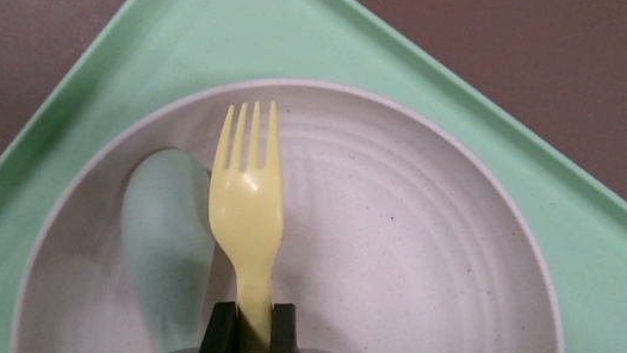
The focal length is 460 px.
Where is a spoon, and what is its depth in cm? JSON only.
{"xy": [167, 237], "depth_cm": 16.2}
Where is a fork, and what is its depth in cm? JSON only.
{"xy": [247, 190], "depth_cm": 14.9}
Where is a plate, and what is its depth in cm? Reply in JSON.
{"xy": [410, 267], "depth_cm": 18.3}
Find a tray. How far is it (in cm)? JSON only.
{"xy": [230, 10], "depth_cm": 19.7}
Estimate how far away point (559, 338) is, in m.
0.177
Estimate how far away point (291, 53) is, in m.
0.195
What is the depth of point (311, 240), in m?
0.184
